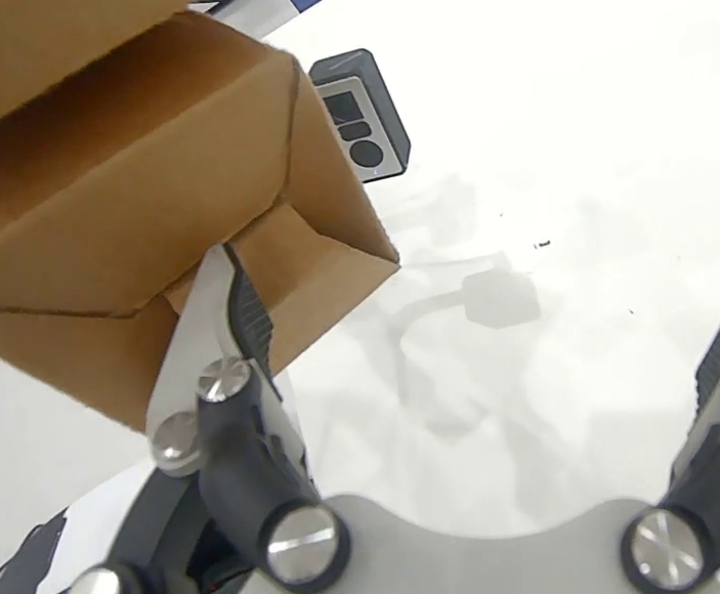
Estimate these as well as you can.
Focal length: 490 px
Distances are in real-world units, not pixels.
Q1. How far from pixel (455, 60) is pixel (191, 457)? No need to be exact. Spell it out.
A1. Forty-five centimetres

Q2. Give me the range from the camera to pixel (455, 60). No need to be exact. Spell it out.
A2. Forty-four centimetres

Q3. Taking 100 centimetres as the threshold, is pixel (527, 79) beyond it from the camera?
A3. No

Q4. How far from the camera would you say pixel (611, 515) is? No need to be exact. Spell it out.
A4. Six centimetres

Q5. Pixel (641, 361) vs pixel (191, 457), which is nearer the lens?
A5. Pixel (191, 457)

Q6. Could you work out the distance between pixel (611, 515) and pixel (460, 273)? No need to be exact. Spell it out.
A6. Thirty centimetres

Q7. Can you tell how far pixel (460, 273) is from the camera? No need to be exact. Spell it out.
A7. Thirty-five centimetres

Q8. From the camera, how far is pixel (668, 576)? No need to be exact. Spell it out.
A8. Five centimetres

